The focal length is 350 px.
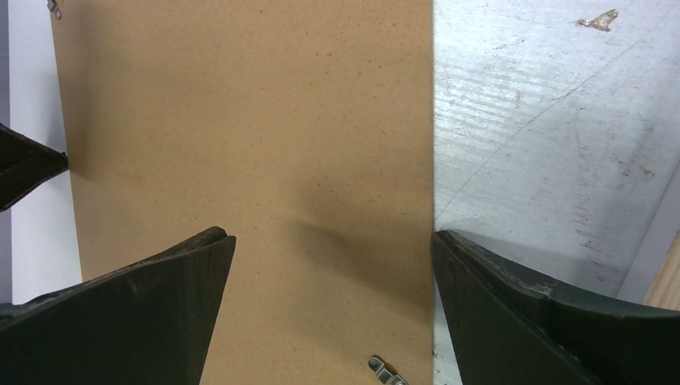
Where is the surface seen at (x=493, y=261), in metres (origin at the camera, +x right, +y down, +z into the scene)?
(0.047, 0.021, 0.103)

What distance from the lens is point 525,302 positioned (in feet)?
0.254

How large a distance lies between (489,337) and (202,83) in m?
0.195

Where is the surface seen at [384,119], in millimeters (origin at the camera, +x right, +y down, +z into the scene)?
(21, -32, 155)

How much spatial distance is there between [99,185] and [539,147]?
11.87 inches

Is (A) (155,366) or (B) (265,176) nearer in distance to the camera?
(A) (155,366)

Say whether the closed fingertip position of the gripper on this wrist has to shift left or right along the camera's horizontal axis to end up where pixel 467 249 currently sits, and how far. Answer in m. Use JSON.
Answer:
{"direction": "right", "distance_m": 0.046}

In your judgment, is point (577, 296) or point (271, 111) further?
point (271, 111)

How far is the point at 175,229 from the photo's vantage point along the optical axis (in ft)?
0.768

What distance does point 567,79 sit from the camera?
121 mm

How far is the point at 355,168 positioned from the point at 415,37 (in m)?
0.062

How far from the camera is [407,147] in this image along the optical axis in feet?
0.497

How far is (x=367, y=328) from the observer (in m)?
0.172

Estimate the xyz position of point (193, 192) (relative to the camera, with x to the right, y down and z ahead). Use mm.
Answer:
(-91, 0, 221)

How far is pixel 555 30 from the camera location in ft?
0.396

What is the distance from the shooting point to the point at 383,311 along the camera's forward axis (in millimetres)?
166

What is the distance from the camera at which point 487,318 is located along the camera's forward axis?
0.317ft

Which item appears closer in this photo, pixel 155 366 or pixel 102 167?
pixel 155 366

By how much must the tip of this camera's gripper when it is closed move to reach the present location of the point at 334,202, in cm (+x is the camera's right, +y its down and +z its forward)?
(0.2, -1.3, 2.3)

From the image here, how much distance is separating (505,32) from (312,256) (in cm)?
13.2

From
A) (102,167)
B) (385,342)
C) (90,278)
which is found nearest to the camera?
(385,342)

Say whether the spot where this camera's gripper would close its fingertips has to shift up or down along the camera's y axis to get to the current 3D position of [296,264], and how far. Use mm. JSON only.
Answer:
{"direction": "down", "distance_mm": 21}

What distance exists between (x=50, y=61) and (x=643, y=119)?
1.284 ft

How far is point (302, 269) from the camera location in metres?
0.186

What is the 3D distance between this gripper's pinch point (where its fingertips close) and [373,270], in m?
0.033

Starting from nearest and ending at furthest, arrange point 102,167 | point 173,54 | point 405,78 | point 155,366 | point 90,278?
1. point 155,366
2. point 405,78
3. point 173,54
4. point 102,167
5. point 90,278

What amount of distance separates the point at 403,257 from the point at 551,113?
0.270 ft
